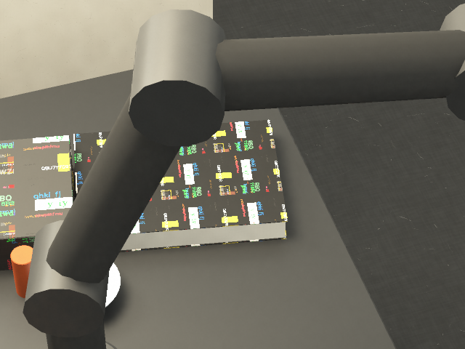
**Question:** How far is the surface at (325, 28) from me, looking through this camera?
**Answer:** ~2.91m

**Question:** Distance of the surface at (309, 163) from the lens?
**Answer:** ~2.67m

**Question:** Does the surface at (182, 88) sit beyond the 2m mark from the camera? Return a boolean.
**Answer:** false

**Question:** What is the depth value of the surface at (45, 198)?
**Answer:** ~1.55m

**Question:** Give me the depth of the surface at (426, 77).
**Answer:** ~1.17m

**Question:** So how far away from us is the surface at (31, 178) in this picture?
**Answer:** ~1.56m

